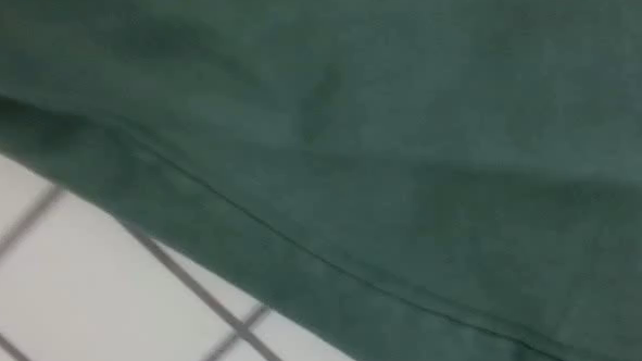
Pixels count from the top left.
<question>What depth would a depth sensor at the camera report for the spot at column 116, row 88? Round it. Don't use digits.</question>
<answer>Twenty-one centimetres</answer>
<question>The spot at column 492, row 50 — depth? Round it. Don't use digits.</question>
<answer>Twenty-one centimetres</answer>
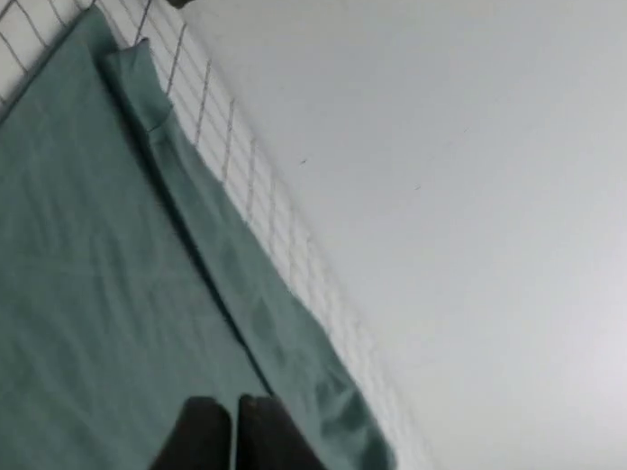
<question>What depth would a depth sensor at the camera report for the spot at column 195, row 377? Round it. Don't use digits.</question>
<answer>Forty-nine centimetres</answer>
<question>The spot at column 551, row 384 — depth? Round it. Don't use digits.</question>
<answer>One hundred four centimetres</answer>
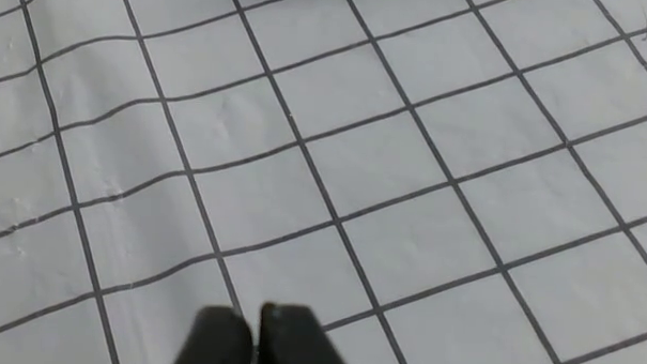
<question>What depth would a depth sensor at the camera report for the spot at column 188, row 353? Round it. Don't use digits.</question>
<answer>Ten centimetres</answer>
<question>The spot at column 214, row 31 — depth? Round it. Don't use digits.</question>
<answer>Forty-two centimetres</answer>
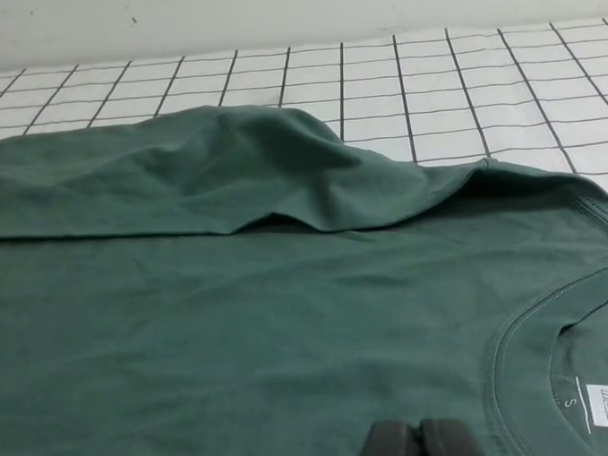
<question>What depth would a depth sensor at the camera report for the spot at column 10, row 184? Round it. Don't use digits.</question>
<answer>Fifty-two centimetres</answer>
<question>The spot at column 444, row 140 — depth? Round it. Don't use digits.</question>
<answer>Fifty-four centimetres</answer>
